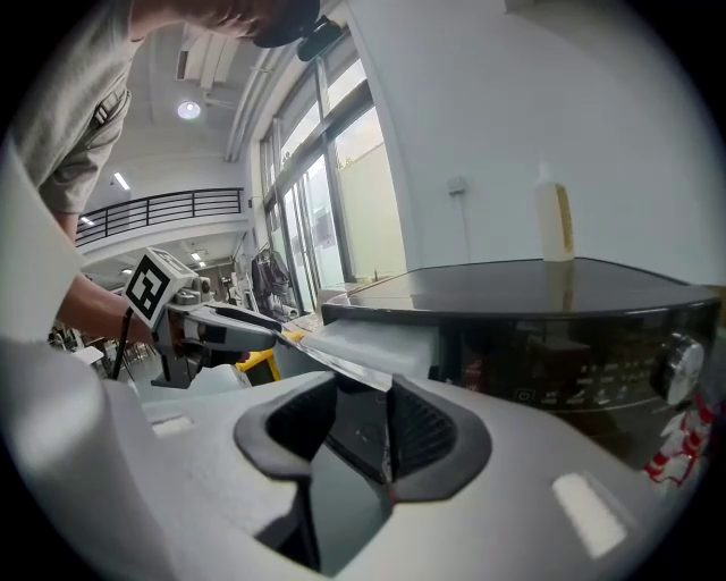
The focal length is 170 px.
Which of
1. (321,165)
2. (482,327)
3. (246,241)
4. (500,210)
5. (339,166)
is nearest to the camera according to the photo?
(482,327)

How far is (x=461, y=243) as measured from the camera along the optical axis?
0.812m

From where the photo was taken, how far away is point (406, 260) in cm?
104.3

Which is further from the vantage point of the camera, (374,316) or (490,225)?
(490,225)

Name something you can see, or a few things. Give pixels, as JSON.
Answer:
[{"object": "knob", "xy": [682, 370]}]

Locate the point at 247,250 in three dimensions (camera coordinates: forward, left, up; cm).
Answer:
(425.2, 336.8, 122.2)

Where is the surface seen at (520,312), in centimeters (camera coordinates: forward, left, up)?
(11.2, -12.6, -1.6)

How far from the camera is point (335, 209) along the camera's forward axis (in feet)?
5.984

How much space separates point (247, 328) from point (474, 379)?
0.789 feet

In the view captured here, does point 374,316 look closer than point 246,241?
Yes

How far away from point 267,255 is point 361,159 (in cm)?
230.8

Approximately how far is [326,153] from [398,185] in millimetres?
1391

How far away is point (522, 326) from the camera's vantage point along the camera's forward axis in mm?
106

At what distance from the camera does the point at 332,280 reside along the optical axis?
226.5 cm

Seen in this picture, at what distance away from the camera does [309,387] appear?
0.266ft

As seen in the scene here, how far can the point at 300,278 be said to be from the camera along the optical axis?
2.958 metres

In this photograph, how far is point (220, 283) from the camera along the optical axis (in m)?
3.208

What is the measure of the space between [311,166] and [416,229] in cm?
203.3
